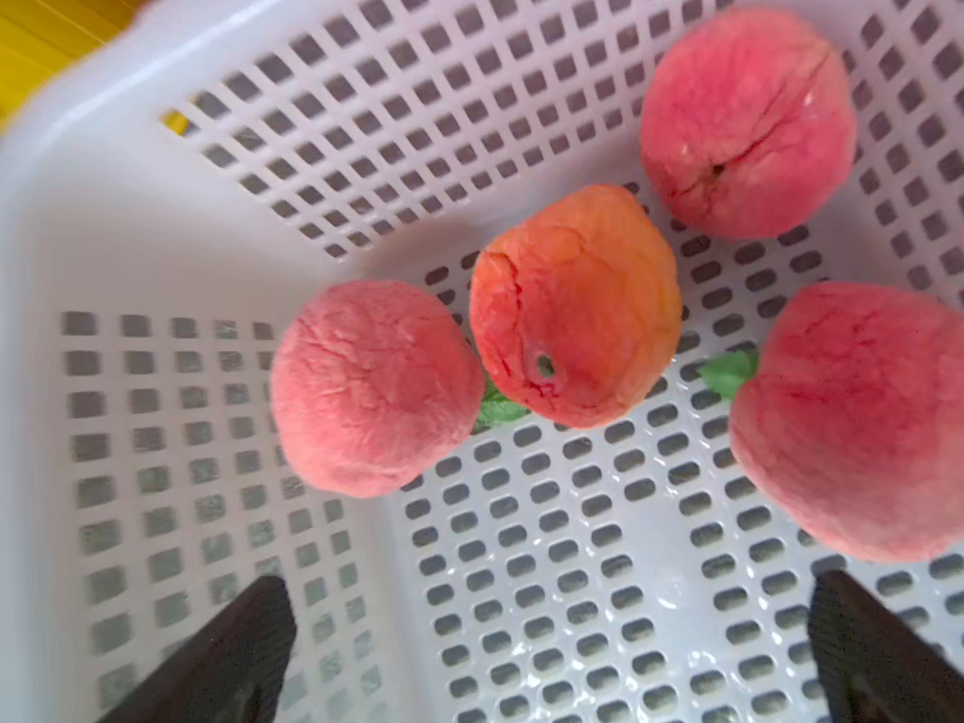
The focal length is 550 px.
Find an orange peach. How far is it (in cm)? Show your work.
Location: (576, 301)
Endpoints: (486, 370), (673, 257)
Apparent size = sqrt((673 - 486)**2 + (370 - 257)**2) = 218 px
Real size ~ 6.2 cm
Depth = focal length * real size / apparent size = 550 * 6.2 / 218 = 15.6 cm
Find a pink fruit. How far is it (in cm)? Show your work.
Location: (750, 123)
Endpoints: (641, 123), (855, 123)
Apparent size = 855 - 641 = 214 px
Real size ~ 5.7 cm
Depth = focal length * real size / apparent size = 550 * 5.7 / 214 = 14.6 cm
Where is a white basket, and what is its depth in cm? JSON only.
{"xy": [548, 612], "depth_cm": 19.2}
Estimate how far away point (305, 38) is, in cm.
14.8
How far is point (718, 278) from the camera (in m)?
0.199
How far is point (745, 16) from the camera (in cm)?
15.6
